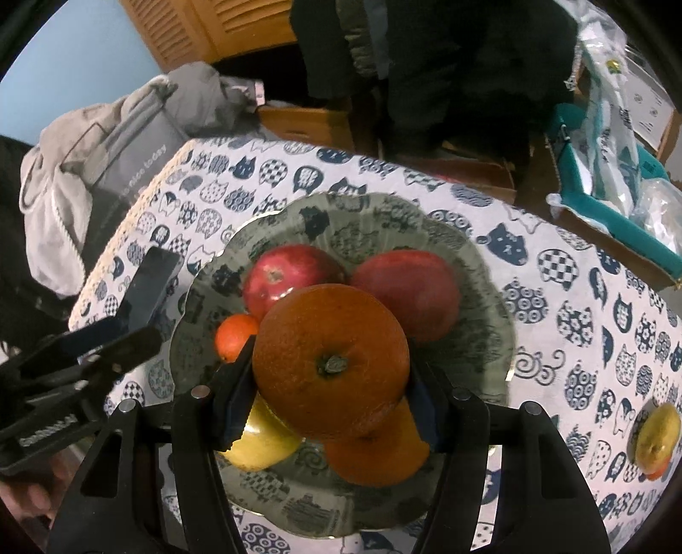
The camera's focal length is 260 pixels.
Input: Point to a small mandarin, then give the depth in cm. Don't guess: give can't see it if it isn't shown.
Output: (x=235, y=339), 17.7 centimetres
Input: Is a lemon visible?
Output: Yes.
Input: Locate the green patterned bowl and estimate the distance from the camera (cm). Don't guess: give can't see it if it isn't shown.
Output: (x=482, y=273), 14.5 centimetres
